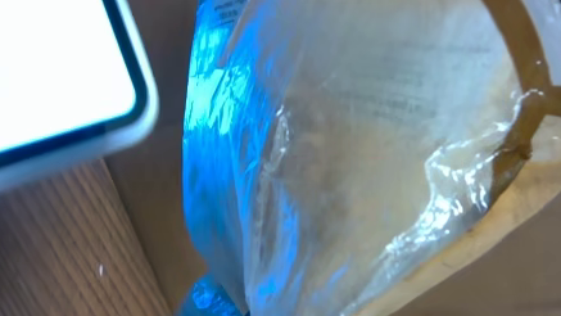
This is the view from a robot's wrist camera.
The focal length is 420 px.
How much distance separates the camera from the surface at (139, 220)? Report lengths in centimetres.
28.7 cm
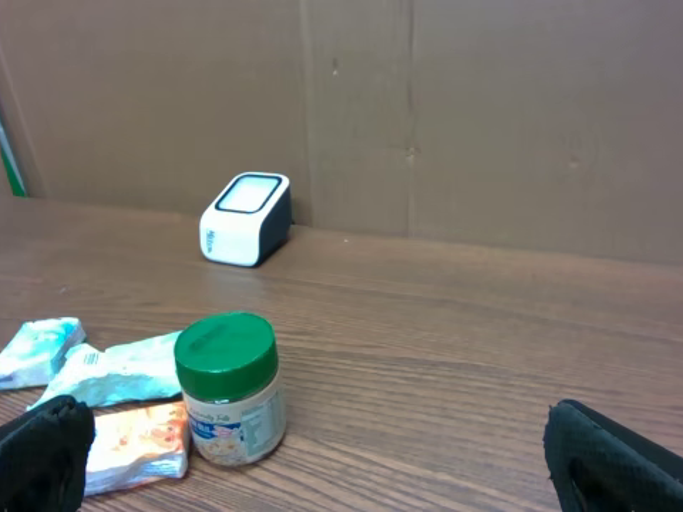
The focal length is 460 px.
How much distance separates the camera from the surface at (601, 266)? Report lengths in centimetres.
55.1 cm
